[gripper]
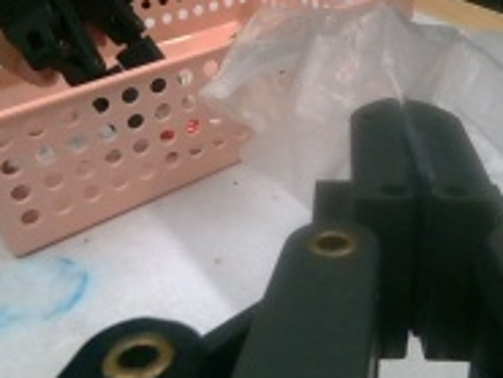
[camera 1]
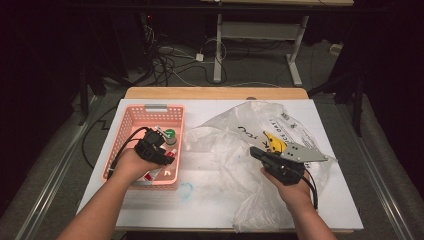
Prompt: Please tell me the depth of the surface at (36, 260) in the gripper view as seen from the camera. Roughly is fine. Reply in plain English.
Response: Judging by eye, the surface at (36, 260) in the gripper view is 319 mm from the camera.

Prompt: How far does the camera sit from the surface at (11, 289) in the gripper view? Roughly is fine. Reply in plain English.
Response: The depth of the surface at (11, 289) in the gripper view is 303 mm.

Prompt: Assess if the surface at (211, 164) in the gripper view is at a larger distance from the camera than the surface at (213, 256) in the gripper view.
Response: yes

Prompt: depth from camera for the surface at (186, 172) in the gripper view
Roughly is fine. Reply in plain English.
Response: The surface at (186, 172) in the gripper view appears at a camera distance of 345 mm.

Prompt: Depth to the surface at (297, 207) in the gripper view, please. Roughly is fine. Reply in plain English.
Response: The photo places the surface at (297, 207) in the gripper view at a depth of 325 mm.

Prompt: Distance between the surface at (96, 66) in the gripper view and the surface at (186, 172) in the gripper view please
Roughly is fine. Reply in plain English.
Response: The segment joining the surface at (96, 66) in the gripper view and the surface at (186, 172) in the gripper view has a length of 75 mm.

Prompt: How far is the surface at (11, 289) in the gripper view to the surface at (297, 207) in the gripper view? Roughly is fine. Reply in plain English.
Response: The surface at (11, 289) in the gripper view and the surface at (297, 207) in the gripper view are 142 mm apart.

